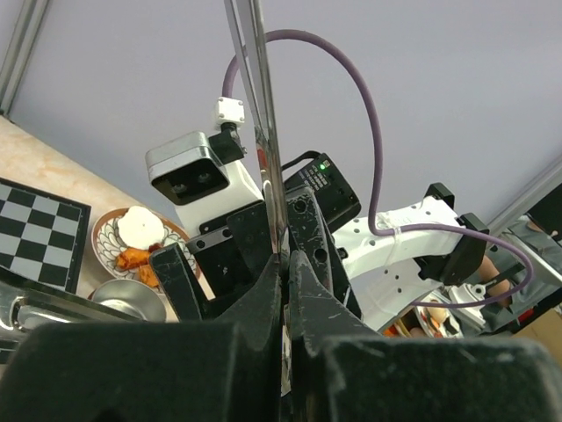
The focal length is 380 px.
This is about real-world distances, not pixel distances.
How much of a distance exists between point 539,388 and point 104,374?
3.7 cm

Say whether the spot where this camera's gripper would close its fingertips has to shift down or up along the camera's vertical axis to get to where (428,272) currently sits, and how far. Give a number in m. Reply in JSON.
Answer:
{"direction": "down", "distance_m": 0.066}

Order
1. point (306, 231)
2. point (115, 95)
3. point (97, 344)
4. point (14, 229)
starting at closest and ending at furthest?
point (97, 344) < point (306, 231) < point (14, 229) < point (115, 95)

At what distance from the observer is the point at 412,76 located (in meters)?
0.733

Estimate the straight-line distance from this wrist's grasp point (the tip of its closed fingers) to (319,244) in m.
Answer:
0.090

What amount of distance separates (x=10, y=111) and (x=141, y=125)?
288mm

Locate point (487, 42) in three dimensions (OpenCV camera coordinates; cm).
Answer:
(38.7, -31.4, 69.5)

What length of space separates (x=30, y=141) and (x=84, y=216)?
23.1 cm

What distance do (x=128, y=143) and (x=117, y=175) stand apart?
0.087 meters

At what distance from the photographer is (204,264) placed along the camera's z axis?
10.43 inches

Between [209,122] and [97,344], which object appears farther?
[209,122]

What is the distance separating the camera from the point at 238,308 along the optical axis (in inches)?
3.58

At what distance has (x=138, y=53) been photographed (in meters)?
0.750

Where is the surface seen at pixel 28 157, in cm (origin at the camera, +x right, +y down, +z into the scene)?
(-47.9, -10.1, 72.3)

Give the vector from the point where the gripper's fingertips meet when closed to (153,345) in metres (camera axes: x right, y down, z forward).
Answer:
(-0.016, -0.006, -0.110)

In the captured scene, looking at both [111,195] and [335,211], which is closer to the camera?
[335,211]

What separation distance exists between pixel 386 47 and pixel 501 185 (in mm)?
397

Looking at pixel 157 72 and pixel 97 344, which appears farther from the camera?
pixel 157 72

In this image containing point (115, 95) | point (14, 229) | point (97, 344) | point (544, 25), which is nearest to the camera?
point (97, 344)

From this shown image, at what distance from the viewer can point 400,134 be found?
78.7 centimetres

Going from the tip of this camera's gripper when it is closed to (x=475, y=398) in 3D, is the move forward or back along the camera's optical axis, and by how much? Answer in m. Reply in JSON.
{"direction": "back", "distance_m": 0.117}

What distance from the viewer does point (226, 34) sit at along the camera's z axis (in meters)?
0.722

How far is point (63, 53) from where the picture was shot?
0.762m

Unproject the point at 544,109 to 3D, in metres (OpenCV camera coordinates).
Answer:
(0.528, -0.203, 0.740)

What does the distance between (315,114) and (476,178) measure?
1.249 feet

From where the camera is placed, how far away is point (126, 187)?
882mm

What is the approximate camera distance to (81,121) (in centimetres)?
82.6
